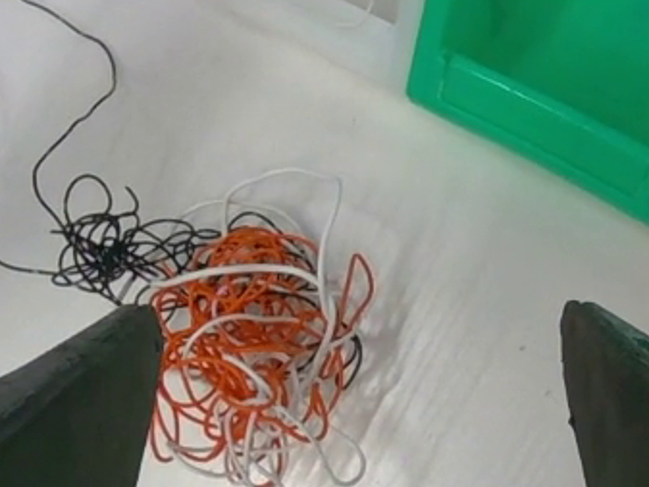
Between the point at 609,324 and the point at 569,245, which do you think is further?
the point at 569,245

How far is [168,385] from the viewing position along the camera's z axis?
0.374 meters

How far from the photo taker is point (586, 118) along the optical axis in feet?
1.023

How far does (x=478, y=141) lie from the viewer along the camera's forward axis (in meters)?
0.370

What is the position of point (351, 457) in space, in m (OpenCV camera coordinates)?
(0.012, 0.089, 0.350)

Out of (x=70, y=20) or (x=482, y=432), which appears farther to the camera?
(x=70, y=20)

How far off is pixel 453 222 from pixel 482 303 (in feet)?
0.125

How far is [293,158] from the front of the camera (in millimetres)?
395

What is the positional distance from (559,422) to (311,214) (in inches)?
5.59

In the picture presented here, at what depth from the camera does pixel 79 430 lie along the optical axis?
0.110m

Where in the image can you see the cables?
(255, 318)

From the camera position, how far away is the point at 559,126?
1.039ft

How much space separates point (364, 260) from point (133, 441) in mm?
243

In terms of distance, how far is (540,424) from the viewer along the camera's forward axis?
0.331 meters

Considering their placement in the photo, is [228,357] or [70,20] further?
[70,20]

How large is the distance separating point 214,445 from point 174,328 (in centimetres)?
5.3

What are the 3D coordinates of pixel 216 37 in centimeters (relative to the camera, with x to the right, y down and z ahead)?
(-5.4, -10.5, 42.5)

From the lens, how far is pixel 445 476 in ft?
1.105
